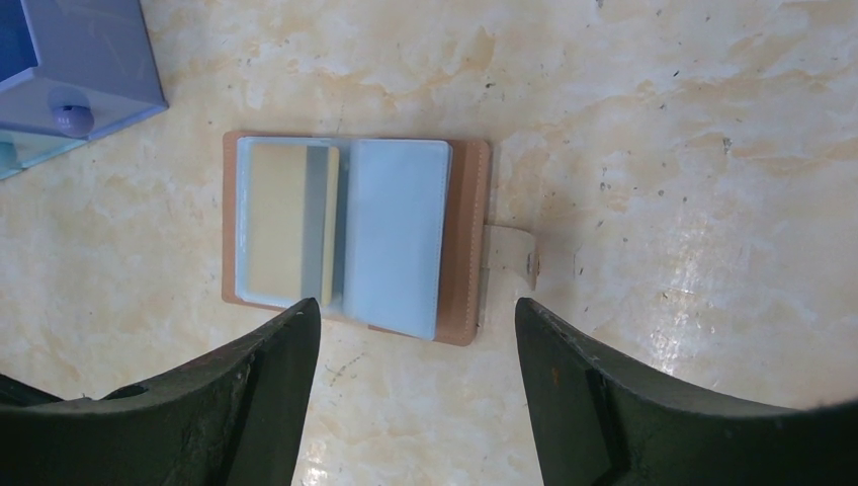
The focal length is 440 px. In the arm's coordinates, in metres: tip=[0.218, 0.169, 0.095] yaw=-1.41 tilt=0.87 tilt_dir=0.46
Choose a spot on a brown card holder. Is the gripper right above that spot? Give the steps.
Brown card holder: pixel (472, 152)
Spot straight below the gripper: (470, 280)
Offset right in the picture ≈ 0.001 m
Offset up in the picture ≈ 0.064 m
Picture right, in the arm's axes = (cos(yaw), sin(yaw)) = (cos(-1.41), sin(-1.41)) = (0.160, -0.987)
Picture up, in the arm's axes = (-sin(yaw), cos(yaw)) = (0.987, 0.160)
Move = offset right × picture right + offset up × picture up = 0.001 × (0.160, -0.987) + 0.064 × (0.987, 0.160) = (0.063, 0.009) m
New position = tip + move = (0.218, 0.169) + (0.063, 0.009) = (0.281, 0.178) m
Distance to move = √(0.063² + 0.009²) = 0.064 m
Lined up (within 0.02 m)? 0.064 ≥ 0.02, so no
